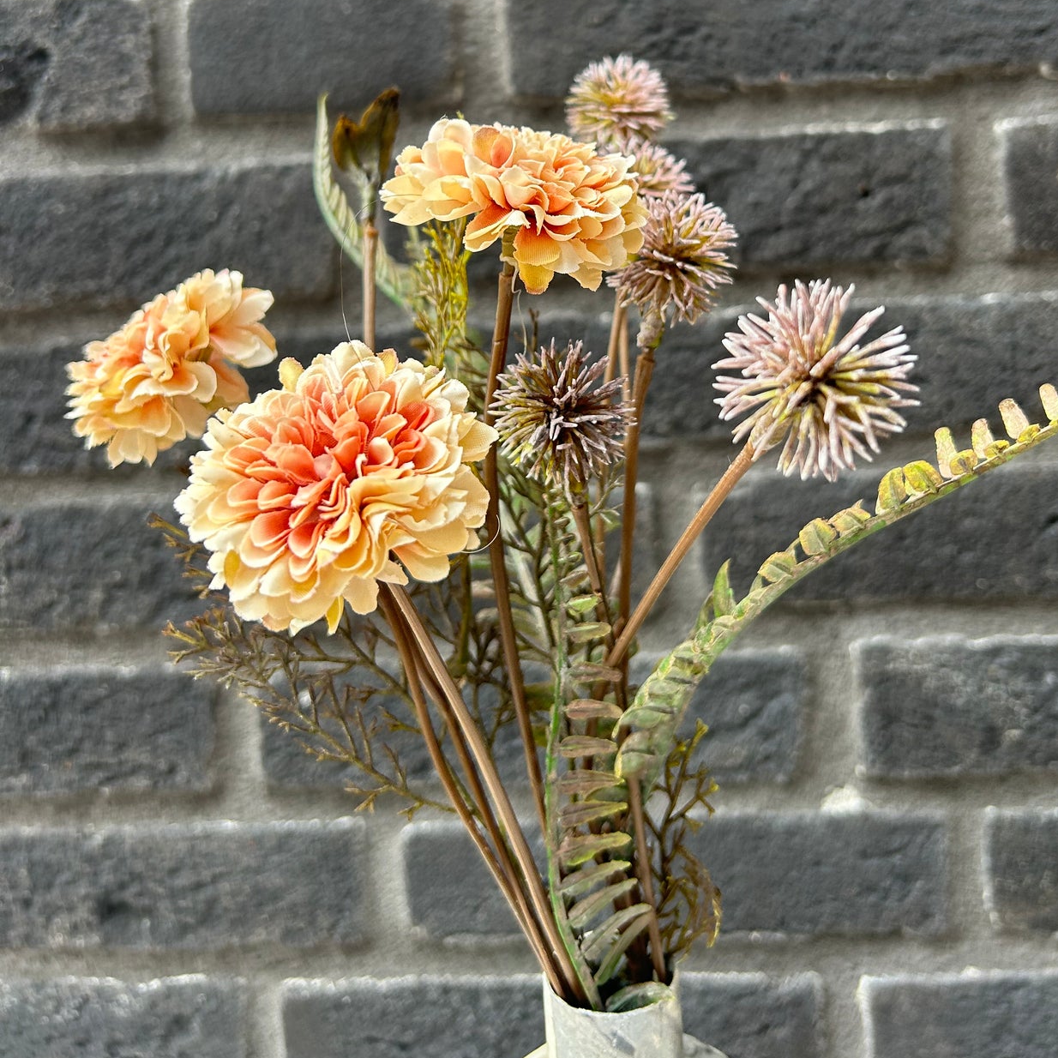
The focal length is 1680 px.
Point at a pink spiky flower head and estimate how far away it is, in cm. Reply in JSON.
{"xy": [814, 380], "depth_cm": 40.2}
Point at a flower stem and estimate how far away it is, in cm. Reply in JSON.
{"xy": [497, 547], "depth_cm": 45.0}
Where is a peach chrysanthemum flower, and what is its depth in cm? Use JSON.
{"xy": [336, 486], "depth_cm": 39.4}
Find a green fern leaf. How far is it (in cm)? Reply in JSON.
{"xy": [347, 219], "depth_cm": 52.6}
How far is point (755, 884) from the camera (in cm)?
59.8
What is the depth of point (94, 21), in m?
0.60
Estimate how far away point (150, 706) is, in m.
0.61
